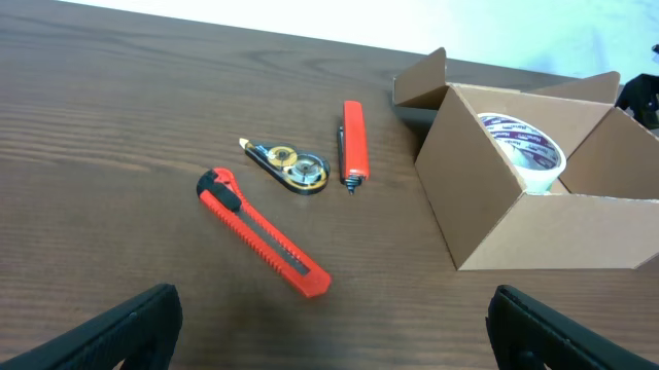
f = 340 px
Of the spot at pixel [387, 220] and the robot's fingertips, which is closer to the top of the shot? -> The spot at pixel [387, 220].
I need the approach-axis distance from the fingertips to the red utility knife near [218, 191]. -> 17.6 cm.
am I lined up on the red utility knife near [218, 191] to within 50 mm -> No.
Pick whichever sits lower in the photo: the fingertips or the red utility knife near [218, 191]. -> The fingertips.
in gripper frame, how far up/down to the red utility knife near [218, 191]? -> 5.4 cm down.
